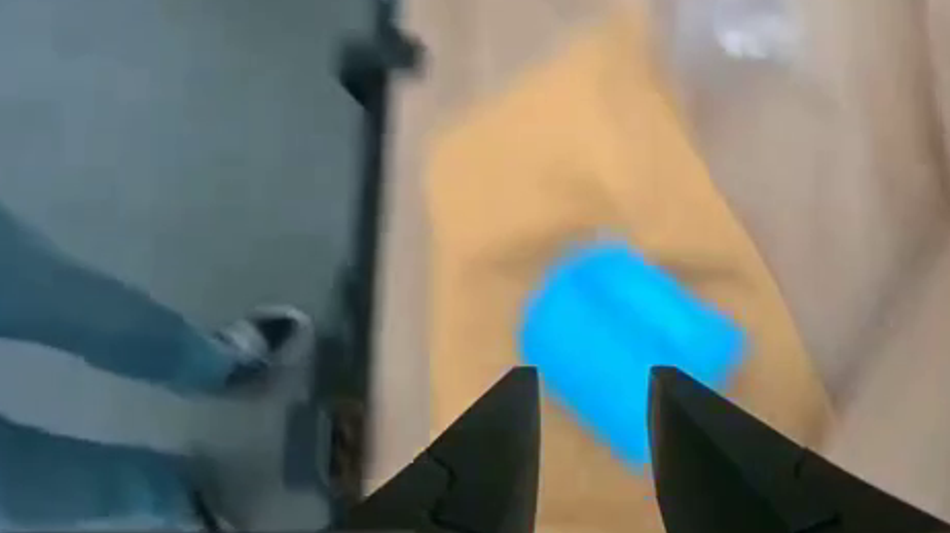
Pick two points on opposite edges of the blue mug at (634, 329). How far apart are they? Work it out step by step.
True size: about 7.8 cm
Edges: (569, 406), (677, 280)
Apparent size = sqrt((677 - 569)^2 + (406 - 280)^2) = 166 px
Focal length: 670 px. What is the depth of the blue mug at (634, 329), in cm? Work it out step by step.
Depth = focal length * true size / apparent size = 670 * 7.8 / 166 = 31.5 cm
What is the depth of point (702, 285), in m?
0.368
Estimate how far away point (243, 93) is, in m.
1.558
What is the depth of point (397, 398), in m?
0.401
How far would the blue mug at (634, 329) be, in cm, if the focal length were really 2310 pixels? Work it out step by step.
Depth = focal length * true size / apparent size = 2310 * 7.8 / 166 = 108.5 cm
